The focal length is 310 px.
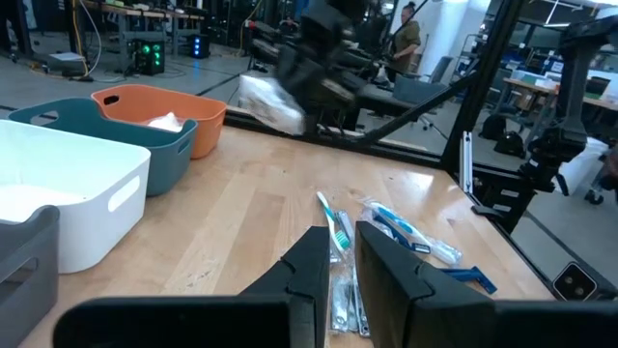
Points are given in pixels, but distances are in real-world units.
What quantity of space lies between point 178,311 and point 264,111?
375 millimetres

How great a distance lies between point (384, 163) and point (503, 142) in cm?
386.3

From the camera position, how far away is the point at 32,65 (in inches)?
139.41

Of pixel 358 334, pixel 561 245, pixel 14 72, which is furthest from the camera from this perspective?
pixel 14 72

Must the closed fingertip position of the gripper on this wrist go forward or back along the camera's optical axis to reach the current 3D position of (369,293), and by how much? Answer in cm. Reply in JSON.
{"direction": "back", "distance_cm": 2.2}

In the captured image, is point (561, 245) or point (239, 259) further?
point (561, 245)

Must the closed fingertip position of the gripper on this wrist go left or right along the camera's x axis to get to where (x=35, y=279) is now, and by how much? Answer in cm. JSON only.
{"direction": "left", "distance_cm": 21.1}

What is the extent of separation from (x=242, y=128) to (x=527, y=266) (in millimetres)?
618

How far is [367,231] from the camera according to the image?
0.314 ft

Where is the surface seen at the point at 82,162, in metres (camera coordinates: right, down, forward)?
(-0.278, -0.017, 0.376)

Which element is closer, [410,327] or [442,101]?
[410,327]

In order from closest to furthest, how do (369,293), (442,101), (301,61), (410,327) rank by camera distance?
(410,327) → (369,293) → (301,61) → (442,101)

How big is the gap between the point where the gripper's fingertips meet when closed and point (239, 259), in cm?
27.1

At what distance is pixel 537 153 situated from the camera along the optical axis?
2.564 ft

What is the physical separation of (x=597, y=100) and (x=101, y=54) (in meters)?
5.971

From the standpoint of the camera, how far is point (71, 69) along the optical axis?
138.20 inches

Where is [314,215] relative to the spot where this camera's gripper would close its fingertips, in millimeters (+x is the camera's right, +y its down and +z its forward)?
(-6, 37, 360)

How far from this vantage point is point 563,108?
2.301 ft

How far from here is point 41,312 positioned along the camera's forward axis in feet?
0.793

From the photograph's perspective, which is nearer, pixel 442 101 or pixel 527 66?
pixel 442 101

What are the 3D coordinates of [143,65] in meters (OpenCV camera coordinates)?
(-2.187, -1.456, 4.037)

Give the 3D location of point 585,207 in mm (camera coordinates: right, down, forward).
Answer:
(2697, 296, 3046)

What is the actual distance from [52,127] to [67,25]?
14.409ft

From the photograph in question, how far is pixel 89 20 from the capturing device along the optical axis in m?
3.656

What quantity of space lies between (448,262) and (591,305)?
42.4 cm

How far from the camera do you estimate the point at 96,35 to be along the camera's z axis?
3779 mm

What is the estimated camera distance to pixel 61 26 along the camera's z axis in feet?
12.582
